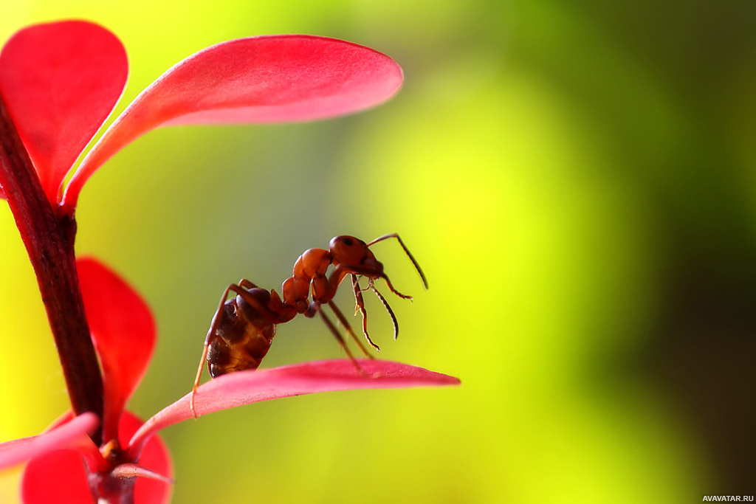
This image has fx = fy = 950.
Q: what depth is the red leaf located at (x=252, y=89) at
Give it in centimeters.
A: The depth is 3.1 centimeters.
